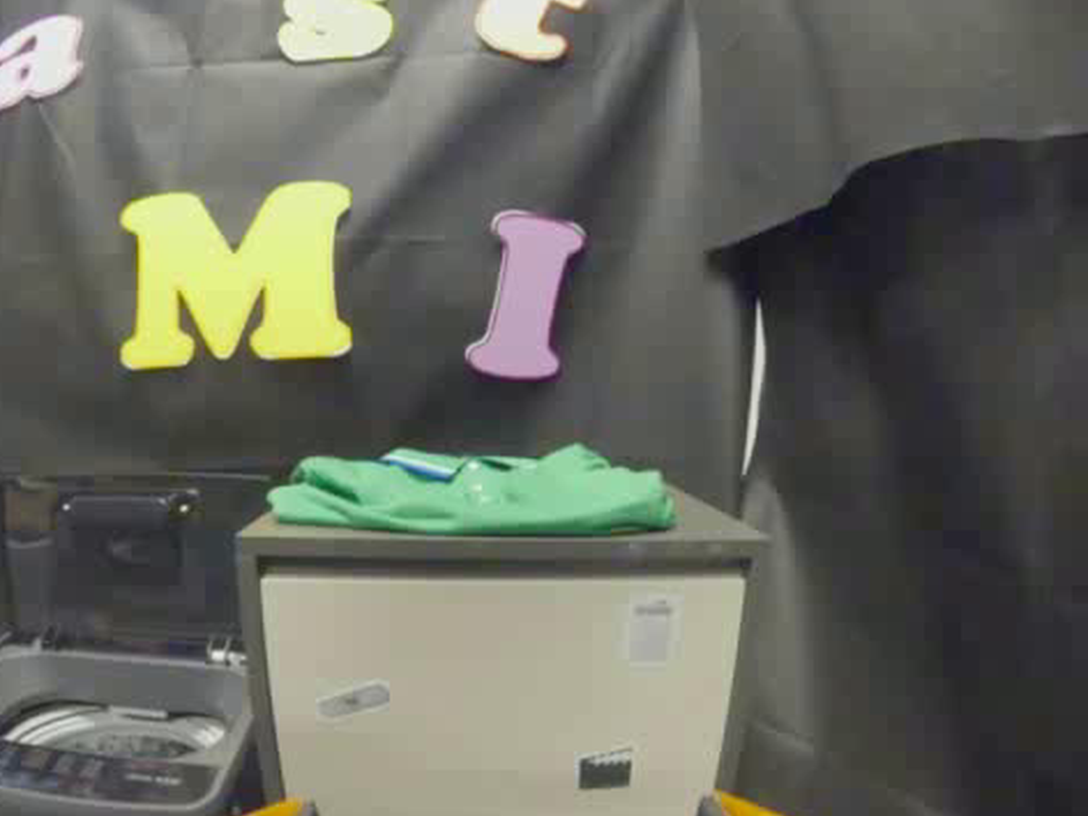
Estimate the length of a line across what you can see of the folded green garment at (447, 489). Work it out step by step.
Physical size ≈ 32.1 cm
Edge pixels: (270, 489), (674, 489)
Size in the image = 674 - 270 = 404 px
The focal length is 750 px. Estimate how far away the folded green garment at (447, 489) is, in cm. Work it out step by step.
Distance = focal length × physical size / size in the image = 750 × 32.1 / 404 = 59.6 cm
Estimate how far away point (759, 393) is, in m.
1.108
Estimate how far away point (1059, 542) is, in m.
0.556
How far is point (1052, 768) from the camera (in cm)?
55.0
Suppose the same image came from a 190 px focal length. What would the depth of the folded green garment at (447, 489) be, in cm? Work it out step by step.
Distance = focal length × physical size / size in the image = 190 × 32.1 / 404 = 15.1 cm
